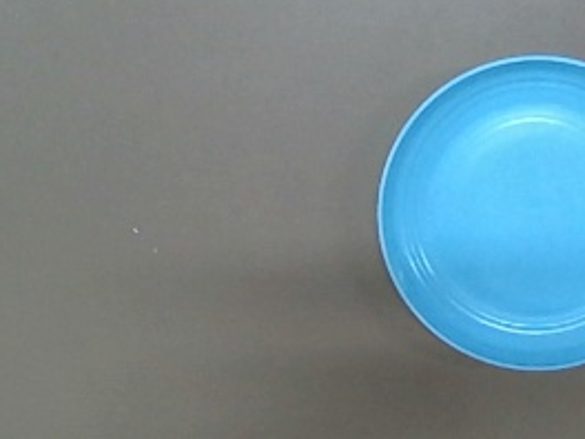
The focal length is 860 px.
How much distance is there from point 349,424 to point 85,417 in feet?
0.586

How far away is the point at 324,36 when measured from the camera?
0.546 metres

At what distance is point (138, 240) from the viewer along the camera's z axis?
0.594 meters

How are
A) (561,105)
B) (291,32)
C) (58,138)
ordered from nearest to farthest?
1. (561,105)
2. (291,32)
3. (58,138)

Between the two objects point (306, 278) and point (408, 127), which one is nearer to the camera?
point (408, 127)

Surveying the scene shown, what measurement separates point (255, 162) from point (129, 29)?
117 millimetres

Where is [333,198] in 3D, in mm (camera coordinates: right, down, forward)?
(28, -14, 563)

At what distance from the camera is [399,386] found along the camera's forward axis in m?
0.575

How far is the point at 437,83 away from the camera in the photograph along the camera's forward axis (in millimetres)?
537

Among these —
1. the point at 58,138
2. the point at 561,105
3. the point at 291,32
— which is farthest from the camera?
the point at 58,138

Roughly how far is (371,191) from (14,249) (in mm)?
241

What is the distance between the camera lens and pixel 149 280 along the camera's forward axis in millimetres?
597

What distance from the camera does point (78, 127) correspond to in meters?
0.589

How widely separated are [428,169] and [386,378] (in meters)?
0.143

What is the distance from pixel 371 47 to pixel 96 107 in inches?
7.22

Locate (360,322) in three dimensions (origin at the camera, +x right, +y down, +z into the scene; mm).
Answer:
(46, 67, 573)

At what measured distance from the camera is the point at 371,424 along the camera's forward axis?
1.912 feet

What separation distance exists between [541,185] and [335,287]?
150 mm

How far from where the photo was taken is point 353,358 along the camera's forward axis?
57.8 centimetres

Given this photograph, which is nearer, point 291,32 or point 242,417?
point 291,32

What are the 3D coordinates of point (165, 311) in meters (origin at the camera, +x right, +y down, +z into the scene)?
(-0.081, 0.060, 0.598)

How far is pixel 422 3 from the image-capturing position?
53.0cm

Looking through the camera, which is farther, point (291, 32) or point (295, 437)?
point (295, 437)
